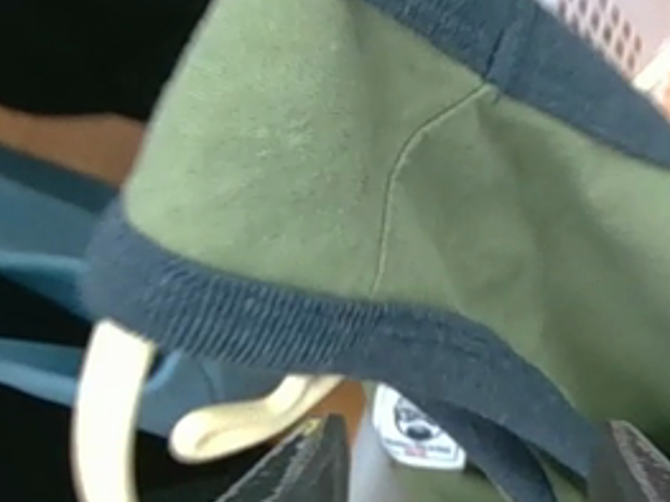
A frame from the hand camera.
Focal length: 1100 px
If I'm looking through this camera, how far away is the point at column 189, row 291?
Around 160mm
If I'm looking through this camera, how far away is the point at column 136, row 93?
Around 598mm
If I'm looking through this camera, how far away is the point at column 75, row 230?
Around 417mm
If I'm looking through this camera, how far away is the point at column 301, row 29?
Around 148mm
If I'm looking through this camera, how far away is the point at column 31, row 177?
Around 488mm
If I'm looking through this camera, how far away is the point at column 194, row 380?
Around 348mm
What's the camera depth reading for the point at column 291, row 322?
Around 170mm
